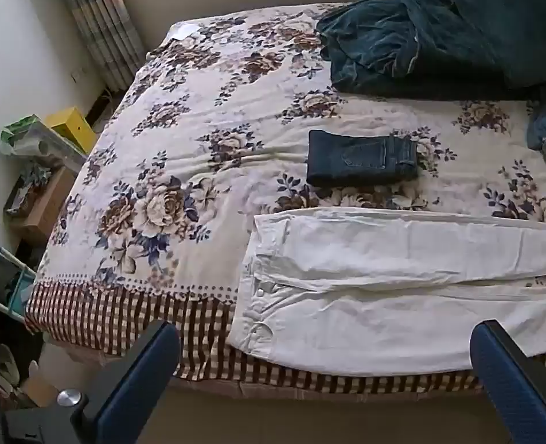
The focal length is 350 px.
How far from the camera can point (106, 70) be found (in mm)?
2211

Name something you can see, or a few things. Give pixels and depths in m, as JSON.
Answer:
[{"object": "floral bed", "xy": [184, 151], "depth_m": 1.119}]

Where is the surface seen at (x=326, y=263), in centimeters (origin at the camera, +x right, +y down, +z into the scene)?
(12.1, 9.6, 79.0)

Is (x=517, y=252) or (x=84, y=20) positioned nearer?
(x=517, y=252)

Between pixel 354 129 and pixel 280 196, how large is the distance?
328mm

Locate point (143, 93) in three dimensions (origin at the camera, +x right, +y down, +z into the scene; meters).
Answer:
(-0.591, -0.559, 1.418)

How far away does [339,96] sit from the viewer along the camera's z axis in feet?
3.704

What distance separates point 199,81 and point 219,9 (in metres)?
0.938

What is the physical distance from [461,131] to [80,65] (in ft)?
7.987

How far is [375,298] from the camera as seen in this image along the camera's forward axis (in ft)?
2.413

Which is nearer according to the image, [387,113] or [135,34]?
[387,113]

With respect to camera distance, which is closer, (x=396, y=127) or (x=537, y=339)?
(x=537, y=339)

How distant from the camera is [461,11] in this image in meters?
1.032

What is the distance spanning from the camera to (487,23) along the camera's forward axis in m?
0.946

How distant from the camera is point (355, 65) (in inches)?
45.01

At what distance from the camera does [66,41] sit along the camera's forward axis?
6.139 feet

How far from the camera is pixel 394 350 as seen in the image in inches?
25.82

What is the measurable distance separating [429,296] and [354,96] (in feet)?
2.374
